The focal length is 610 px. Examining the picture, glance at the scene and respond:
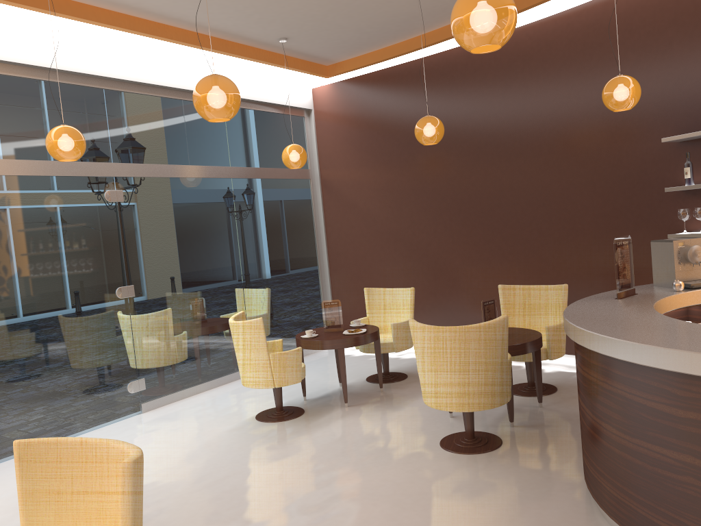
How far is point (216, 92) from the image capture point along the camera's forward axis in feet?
12.1

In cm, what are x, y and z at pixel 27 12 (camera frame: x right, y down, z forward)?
(-282, -218, 530)

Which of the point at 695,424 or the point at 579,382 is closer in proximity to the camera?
the point at 695,424

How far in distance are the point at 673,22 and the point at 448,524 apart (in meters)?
4.82

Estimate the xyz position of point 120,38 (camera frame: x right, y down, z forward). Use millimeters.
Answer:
(-2330, -2281, 6159)

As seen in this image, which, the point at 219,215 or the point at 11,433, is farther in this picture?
the point at 219,215

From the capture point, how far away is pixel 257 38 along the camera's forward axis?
6.97 metres

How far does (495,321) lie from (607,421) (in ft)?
4.13

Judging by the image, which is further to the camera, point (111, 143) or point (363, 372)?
point (363, 372)

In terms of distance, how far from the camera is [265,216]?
8.05m

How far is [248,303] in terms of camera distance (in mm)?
7733

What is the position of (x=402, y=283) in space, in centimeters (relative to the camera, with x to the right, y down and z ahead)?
(70, 28, 825)

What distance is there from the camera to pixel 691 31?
17.6 ft

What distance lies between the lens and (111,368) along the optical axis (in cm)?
616

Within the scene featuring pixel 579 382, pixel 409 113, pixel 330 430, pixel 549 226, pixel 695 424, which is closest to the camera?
pixel 695 424

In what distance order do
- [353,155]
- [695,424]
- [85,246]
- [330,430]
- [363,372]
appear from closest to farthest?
1. [695,424]
2. [330,430]
3. [85,246]
4. [363,372]
5. [353,155]

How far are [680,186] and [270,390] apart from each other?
4.63 m

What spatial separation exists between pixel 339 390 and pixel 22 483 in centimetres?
434

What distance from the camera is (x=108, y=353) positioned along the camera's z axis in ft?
20.2

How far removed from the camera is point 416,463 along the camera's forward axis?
4.41m

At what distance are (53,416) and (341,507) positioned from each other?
10.8 ft

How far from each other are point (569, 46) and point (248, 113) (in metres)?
3.93

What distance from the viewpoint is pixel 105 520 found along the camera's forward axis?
8.02 ft
